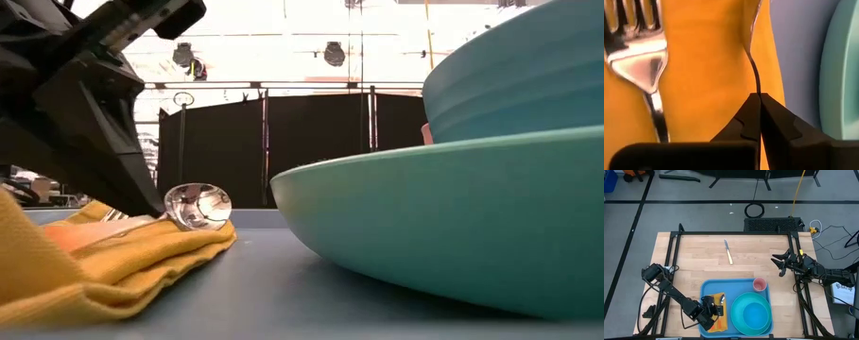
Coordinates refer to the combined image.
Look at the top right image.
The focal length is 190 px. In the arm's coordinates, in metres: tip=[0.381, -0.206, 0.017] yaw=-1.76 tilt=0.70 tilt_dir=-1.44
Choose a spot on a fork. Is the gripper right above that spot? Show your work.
Fork: at (638, 46)
Where the gripper would land: (734, 91)
Offset right in the image ≈ -0.055 m
Offset up in the image ≈ 0.031 m
Image right, in the arm's axes = (cos(yaw), sin(yaw)) = (cos(-1.76), sin(-1.76)) = (-0.188, -0.982)
Image up, in the arm's axes = (-sin(yaw), cos(yaw)) = (0.982, -0.188)
Move = offset right · image right + offset up · image up = -0.055 · (-0.188, -0.982) + 0.031 · (0.982, -0.188) = (0.041, 0.048) m
Goal = tip + move = (0.381, -0.206) + (0.041, 0.048) = (0.422, -0.158) m
Distance to move = √(0.041² + 0.048²) = 0.063 m
Lined up (within 0.02 m)? 0.063 ≥ 0.02, so no
